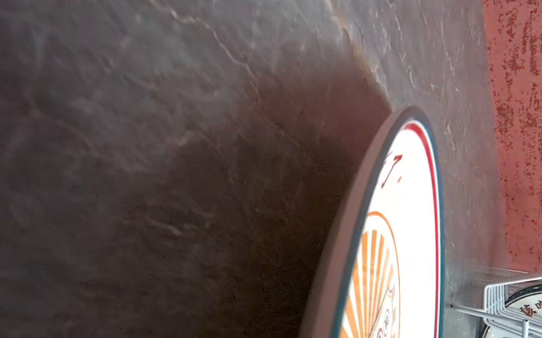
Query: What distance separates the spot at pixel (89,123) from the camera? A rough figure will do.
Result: approximately 7 centimeters
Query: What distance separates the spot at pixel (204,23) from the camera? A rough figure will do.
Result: approximately 9 centimeters
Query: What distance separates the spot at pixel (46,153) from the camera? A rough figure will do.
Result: approximately 7 centimeters
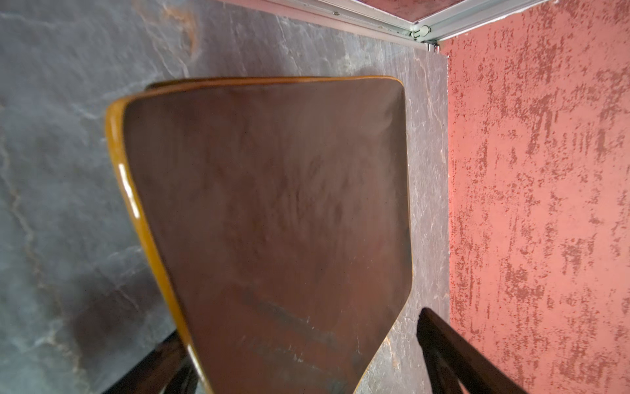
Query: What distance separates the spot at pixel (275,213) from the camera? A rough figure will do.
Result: approximately 12 centimeters
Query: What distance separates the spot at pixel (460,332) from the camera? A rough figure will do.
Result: approximately 52 centimeters
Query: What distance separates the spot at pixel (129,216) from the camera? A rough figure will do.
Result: approximately 9 centimeters
